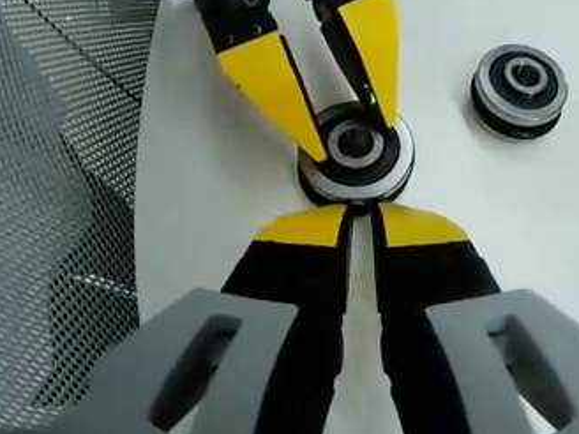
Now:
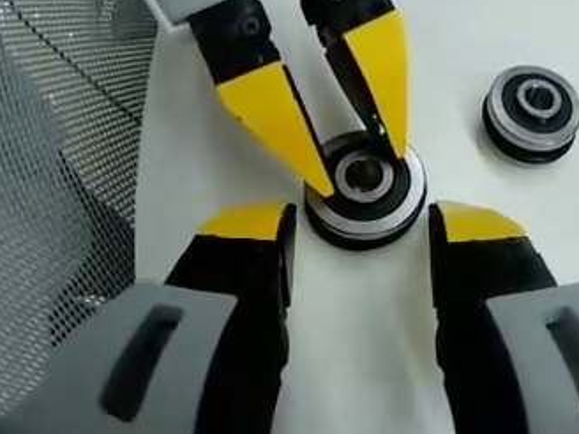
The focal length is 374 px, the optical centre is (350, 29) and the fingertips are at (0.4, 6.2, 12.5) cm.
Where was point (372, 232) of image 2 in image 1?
[361, 197]
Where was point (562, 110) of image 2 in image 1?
[548, 88]
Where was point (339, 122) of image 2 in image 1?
[333, 92]
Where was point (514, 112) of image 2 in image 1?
[501, 87]
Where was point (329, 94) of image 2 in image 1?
[323, 65]
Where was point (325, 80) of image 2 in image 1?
[320, 51]
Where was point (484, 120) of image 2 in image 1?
[472, 94]
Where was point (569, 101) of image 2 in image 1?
[555, 79]
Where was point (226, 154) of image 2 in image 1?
[225, 121]
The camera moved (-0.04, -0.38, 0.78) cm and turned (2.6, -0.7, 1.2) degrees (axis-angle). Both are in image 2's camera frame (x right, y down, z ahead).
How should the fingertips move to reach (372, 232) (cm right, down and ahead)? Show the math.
In image 1: (361, 197)
Lens distortion: too large to triangulate
Depth by eye ~ 10.7 cm
Right of the camera ~ 0.7 cm
Down from the camera ~ 6.5 cm
Offset = (right, down, depth) - fingertips = (0.7, 6.5, 10.7) - (0.4, 6.2, 12.5) = (0.3, 0.3, -1.8) cm
If I closed now, would that point be between the fingertips? yes
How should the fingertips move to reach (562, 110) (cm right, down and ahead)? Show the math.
In image 1: (548, 88)
Lens distortion: too large to triangulate
Depth by eye ~ 13.1 cm
Right of the camera ~ 8.6 cm
Down from the camera ~ 3.3 cm
Offset = (right, down, depth) - fingertips = (8.6, 3.3, 13.1) - (0.4, 6.2, 12.5) = (8.2, -2.9, 0.6) cm
If I closed now, would that point be between the fingertips? no
